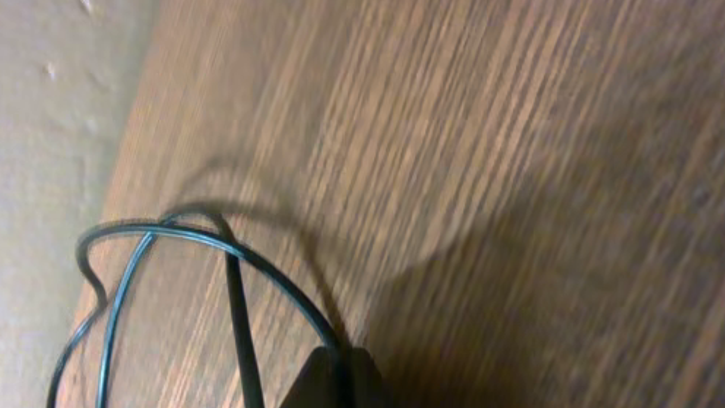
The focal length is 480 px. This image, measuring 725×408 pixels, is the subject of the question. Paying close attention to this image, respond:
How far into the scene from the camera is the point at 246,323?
128 millimetres

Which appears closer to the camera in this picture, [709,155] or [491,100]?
[709,155]

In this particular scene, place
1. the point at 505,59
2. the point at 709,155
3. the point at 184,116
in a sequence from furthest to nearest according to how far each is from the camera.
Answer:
the point at 184,116 → the point at 505,59 → the point at 709,155

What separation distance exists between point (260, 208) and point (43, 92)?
0.442 ft

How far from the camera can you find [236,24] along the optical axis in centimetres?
16.9

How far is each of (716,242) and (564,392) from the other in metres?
0.03

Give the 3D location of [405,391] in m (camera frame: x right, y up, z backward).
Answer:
(0.009, -0.039, -0.099)

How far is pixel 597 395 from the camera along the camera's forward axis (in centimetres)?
7.6

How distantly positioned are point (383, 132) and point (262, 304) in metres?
0.06

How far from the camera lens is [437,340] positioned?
0.316 ft

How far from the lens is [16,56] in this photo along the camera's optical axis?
0.19 metres

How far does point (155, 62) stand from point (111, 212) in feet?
0.24

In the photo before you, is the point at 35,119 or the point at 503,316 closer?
the point at 503,316

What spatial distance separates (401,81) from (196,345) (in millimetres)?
107

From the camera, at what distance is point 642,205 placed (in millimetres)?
75

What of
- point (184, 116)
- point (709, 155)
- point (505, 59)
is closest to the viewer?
point (709, 155)

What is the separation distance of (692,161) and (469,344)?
0.157 ft

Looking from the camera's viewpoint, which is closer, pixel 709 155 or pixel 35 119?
pixel 709 155

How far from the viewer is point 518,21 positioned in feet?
0.31

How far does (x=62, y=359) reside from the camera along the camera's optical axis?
0.773ft

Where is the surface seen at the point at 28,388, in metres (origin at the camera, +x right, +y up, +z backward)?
(-0.169, -0.093, -0.232)

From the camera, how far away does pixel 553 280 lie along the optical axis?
0.269ft

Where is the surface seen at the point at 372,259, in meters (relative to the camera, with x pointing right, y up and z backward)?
(0.002, -0.013, -0.109)
